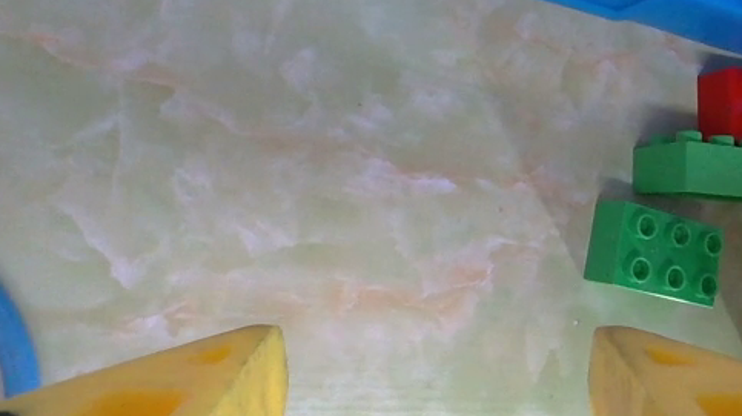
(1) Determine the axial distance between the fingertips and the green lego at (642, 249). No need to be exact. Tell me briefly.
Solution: Estimated 11 cm.
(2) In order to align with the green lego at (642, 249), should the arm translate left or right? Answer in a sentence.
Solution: The answer is right.
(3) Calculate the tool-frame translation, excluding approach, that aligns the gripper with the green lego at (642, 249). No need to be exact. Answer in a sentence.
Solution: Shift 8 cm right and 8 cm down.
